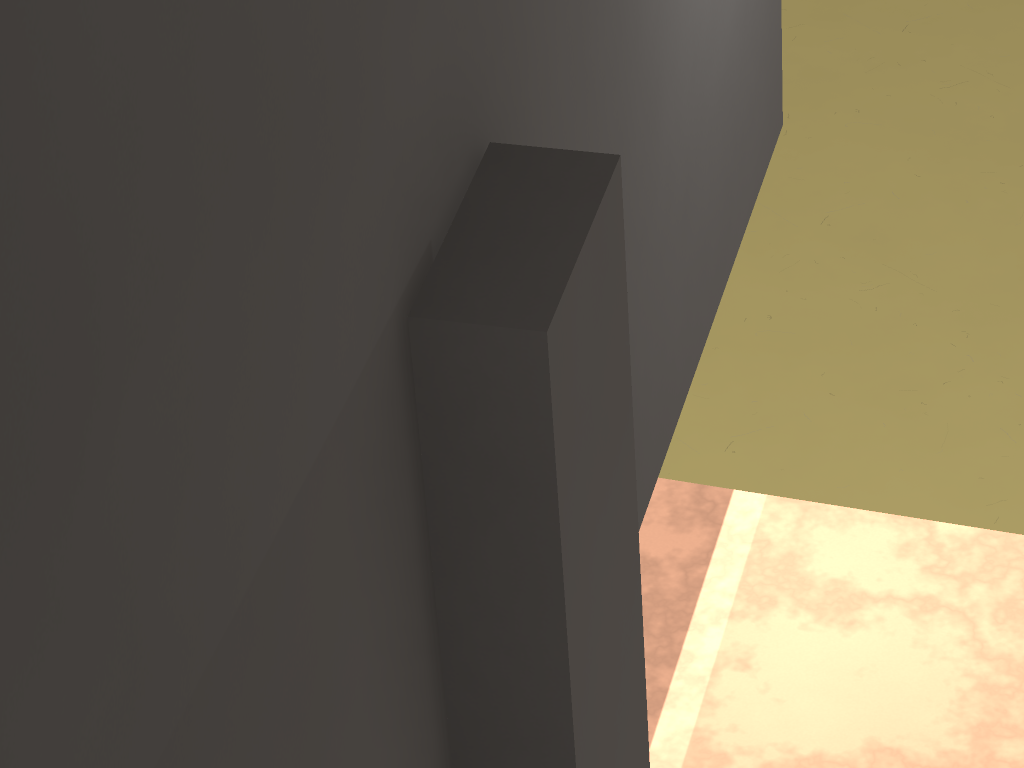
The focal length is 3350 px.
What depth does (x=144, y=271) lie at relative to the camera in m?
0.456

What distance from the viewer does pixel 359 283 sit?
1.825ft

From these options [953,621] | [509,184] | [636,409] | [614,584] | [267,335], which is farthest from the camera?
[953,621]

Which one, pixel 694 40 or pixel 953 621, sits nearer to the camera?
pixel 694 40

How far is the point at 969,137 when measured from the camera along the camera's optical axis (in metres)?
2.438

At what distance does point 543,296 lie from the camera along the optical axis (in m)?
0.584

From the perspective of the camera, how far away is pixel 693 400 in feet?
7.263

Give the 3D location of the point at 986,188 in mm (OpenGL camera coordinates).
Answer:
(338, 139, -2386)

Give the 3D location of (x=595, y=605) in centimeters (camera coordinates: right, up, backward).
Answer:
(1.6, -4.2, -64.0)

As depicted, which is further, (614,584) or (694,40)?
(694,40)

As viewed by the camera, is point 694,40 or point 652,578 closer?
point 694,40

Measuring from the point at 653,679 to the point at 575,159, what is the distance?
1.059 feet

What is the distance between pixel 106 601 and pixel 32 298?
0.182ft

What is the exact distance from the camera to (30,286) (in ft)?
1.368

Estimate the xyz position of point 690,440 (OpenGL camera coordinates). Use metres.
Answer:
(0.116, -0.037, -2.181)

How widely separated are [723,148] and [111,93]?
437 mm

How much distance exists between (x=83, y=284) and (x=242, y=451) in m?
0.077

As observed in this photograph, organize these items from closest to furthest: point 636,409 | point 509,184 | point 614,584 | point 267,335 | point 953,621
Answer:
1. point 267,335
2. point 509,184
3. point 614,584
4. point 636,409
5. point 953,621

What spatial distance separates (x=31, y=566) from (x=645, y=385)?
0.381 meters

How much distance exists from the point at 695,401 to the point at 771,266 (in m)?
0.159

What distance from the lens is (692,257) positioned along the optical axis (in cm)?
83.6

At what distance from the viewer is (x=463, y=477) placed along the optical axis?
601 mm

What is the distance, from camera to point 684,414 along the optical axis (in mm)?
2203
